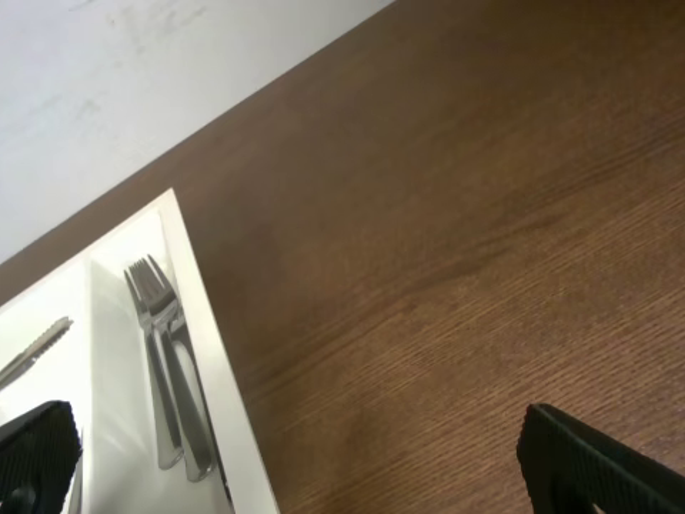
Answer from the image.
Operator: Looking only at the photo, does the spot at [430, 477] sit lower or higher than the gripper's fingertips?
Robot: lower
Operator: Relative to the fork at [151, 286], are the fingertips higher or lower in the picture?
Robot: lower
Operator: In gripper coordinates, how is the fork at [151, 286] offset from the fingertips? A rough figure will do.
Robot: left 4 inches, down 4 inches, forward 10 inches
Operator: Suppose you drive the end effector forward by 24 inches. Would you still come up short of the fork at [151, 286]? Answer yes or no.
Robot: no
